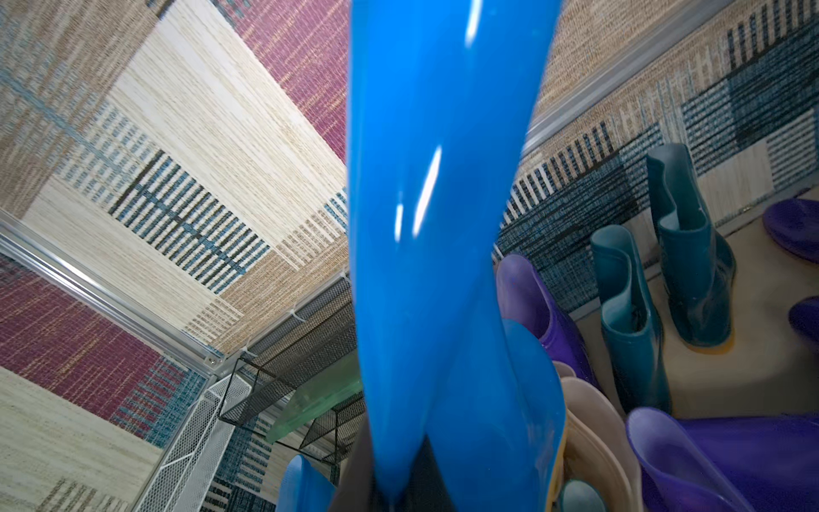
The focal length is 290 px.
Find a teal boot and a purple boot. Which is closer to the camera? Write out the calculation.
Teal boot: at (698, 260), depth ≈ 32.6 cm
Purple boot: at (527, 303), depth ≈ 38.7 cm
Depths: 32.6 < 38.7
Closer to the camera: teal boot
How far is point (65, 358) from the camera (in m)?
0.461
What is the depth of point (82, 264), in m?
0.495
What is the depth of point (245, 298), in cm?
55.5
